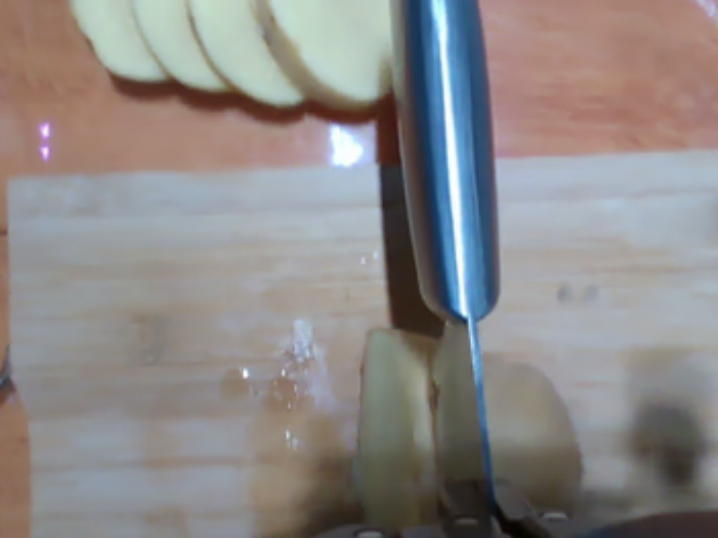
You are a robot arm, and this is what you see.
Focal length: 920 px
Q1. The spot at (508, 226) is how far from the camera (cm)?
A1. 35 cm

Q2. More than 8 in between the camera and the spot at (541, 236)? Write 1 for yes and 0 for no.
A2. 1

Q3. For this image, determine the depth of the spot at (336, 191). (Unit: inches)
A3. 14 in

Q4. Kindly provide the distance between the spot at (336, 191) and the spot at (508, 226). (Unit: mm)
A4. 66 mm

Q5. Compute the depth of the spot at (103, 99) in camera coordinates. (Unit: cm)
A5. 37 cm

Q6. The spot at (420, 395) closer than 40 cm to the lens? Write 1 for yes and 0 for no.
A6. 1

